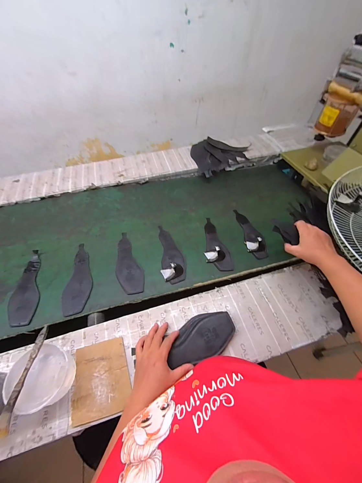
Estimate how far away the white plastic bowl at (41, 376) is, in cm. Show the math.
Edges: (14, 414), (72, 356)
Physical size: about 17.4 cm
Size in pixels = sqrt((72 - 14)^2 + (414 - 356)^2) = 82 px
Focal length: about 200 px
Distance from the camera = focal length * physical size / size in pixels = 200 * 17.4 / 82 = 42.4 cm
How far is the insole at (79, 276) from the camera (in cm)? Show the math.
Edges: (86, 251), (63, 317)
Physical size: about 21.7 cm
Size in pixels = sqrt((86 - 63)^2 + (317 - 251)^2) = 70 px
Distance from the camera = focal length * physical size / size in pixels = 200 * 21.7 / 70 = 62.0 cm
